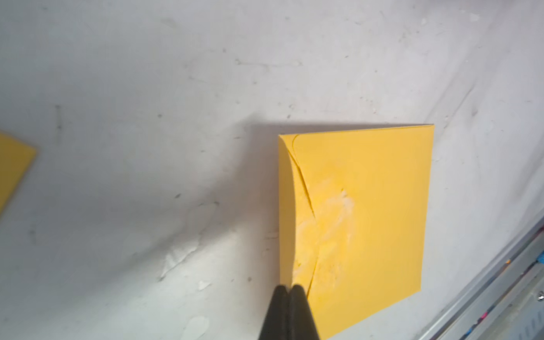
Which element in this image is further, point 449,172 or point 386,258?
point 449,172

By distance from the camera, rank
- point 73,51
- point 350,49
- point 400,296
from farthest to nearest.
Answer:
point 400,296 → point 350,49 → point 73,51

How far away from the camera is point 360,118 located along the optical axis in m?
0.141

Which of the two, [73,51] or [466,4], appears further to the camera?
[466,4]

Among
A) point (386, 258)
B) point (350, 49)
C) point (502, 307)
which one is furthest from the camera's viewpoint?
point (502, 307)

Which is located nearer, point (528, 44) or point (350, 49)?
point (350, 49)

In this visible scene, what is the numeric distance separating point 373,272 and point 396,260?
20 millimetres

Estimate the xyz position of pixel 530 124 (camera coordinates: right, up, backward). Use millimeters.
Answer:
(208, 34, -193)

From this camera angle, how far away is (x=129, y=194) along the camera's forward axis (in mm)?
113

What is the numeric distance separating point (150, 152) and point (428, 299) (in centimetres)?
21.4

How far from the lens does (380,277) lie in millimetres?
151

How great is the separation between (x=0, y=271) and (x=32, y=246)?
12mm

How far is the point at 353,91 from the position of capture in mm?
135

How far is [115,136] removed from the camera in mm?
107

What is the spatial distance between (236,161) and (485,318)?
0.274 meters

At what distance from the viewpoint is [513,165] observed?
0.197 meters

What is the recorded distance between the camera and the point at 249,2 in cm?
10.9

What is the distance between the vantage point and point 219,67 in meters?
0.112

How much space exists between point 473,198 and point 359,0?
161 millimetres

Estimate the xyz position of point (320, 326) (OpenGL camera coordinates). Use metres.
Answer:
(0.025, -0.074, -0.136)

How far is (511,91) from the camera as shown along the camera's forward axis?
17.7 cm

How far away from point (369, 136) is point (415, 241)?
78 millimetres

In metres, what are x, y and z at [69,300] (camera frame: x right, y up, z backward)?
(-0.082, -0.049, -0.116)
